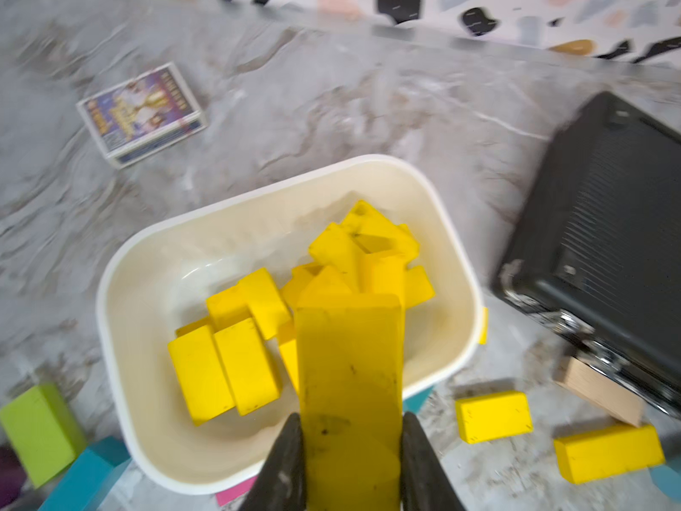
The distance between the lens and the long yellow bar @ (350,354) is 2.8 inches.
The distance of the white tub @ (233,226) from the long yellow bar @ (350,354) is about 7.2 inches.
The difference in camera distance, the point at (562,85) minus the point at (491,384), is 3.3 inches.
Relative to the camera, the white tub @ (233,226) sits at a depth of 9.0 inches.
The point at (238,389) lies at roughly 8.0 inches from the camera.
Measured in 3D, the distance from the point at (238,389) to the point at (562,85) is 17.9 inches.
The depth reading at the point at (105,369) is 9.2 inches.
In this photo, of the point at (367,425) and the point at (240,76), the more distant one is the point at (240,76).
